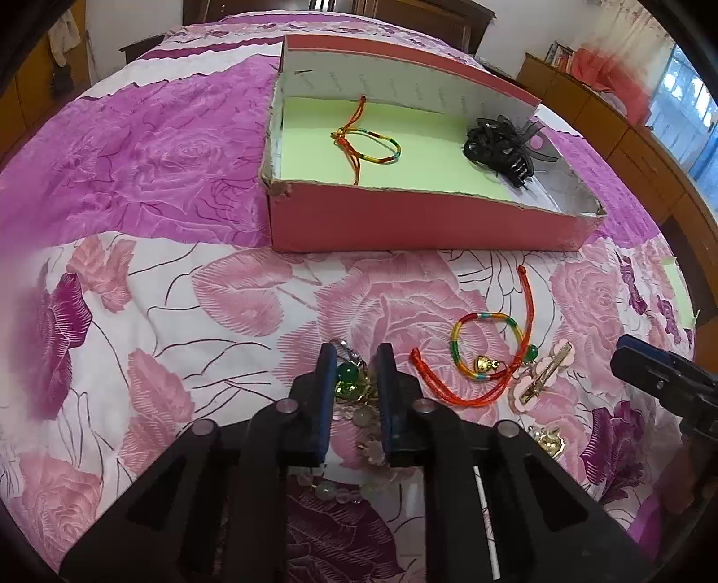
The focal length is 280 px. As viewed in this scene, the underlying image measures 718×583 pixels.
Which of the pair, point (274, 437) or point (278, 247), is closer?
point (274, 437)

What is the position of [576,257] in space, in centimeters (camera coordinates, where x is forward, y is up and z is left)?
(19.6, 2.7, -20.8)

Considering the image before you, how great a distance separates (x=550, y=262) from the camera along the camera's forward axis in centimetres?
18.0

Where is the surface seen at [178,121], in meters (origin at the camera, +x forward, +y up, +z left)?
(0.186, 0.156, 0.167)

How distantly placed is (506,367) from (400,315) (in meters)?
0.067

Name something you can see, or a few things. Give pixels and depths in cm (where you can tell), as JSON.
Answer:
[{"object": "pink flower hair clip", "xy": [543, 376], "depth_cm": 12.6}, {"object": "red box", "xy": [404, 224], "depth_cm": 13.2}, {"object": "bead bracelet", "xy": [348, 374]}, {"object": "green paper sheet", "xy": [679, 292]}, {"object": "rainbow cord bracelet", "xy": [485, 345]}, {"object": "small gold charm", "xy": [549, 441], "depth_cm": 10.4}]

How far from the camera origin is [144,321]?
3.94 inches

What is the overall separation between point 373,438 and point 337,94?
258 mm

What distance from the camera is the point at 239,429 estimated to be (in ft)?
0.230

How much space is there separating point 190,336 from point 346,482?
8.9 cm

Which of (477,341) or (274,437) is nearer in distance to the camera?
(274,437)

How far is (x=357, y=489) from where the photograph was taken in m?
0.086

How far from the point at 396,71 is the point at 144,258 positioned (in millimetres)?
240

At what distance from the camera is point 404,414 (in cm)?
7.6

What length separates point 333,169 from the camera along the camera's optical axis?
0.181m

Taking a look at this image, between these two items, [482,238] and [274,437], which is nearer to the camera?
[274,437]

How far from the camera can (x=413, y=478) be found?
3.60 inches

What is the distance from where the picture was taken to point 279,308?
12.1cm
